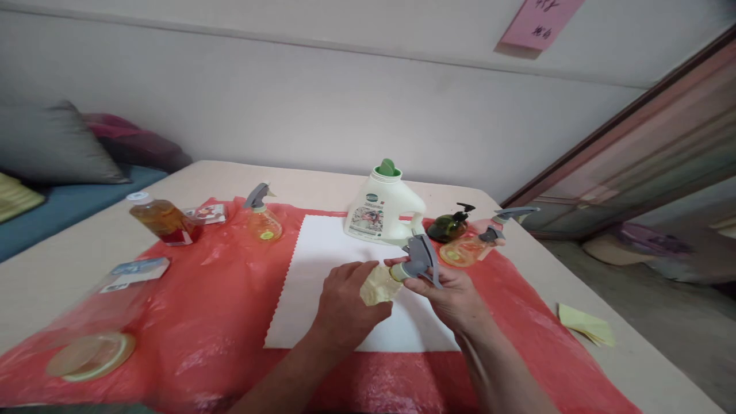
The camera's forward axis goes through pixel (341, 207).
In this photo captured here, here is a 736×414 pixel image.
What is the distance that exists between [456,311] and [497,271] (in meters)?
0.374

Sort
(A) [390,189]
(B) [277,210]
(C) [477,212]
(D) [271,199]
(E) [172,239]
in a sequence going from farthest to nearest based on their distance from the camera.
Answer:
(C) [477,212] > (D) [271,199] > (B) [277,210] > (E) [172,239] > (A) [390,189]

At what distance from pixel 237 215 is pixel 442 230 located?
592 mm

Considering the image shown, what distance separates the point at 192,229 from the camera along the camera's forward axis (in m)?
0.426

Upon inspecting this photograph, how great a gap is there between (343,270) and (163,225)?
1.251 ft

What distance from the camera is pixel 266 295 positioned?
352 mm

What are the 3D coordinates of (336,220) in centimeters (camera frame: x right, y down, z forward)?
(-1.6, 5.2, 54.7)

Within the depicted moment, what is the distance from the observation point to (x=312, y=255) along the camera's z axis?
17.32 inches

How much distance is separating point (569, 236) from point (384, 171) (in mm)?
1735

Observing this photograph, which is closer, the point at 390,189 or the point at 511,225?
the point at 390,189

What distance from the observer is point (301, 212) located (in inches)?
22.09

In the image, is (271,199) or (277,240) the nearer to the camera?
(277,240)

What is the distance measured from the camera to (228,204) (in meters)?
0.542

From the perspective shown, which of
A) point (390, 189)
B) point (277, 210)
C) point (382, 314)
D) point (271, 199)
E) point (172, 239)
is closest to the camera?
point (382, 314)

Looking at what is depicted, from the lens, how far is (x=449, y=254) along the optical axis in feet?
1.572

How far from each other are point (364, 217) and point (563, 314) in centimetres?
50.6

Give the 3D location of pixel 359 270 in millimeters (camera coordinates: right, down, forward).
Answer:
(25, 115, 249)

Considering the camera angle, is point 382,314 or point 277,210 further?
point 277,210

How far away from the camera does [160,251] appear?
412mm

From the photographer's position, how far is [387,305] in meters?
0.235

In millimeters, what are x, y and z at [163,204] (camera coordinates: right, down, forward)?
(-348, -10, 356)

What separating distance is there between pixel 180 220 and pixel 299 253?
0.270m

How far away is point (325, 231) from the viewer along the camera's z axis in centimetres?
50.8
